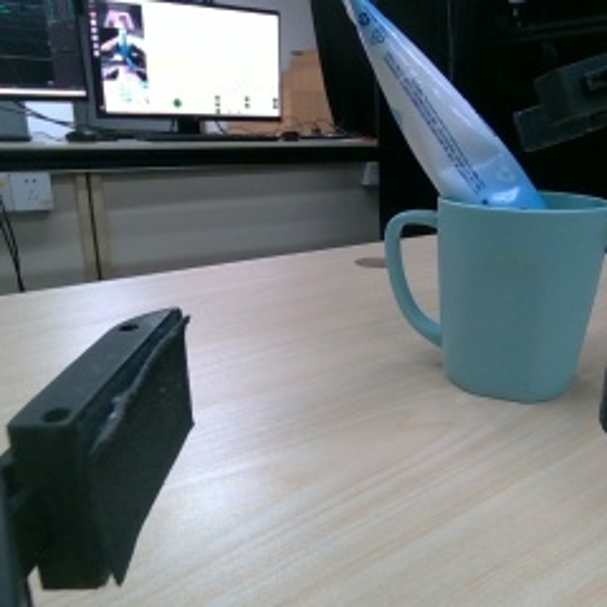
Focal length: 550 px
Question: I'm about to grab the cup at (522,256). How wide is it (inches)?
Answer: I'd estimate 4.2 in.

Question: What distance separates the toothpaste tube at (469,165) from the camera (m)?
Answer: It's roughly 0.294 m from the lens.

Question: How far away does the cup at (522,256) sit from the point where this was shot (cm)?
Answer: 25.9 cm.

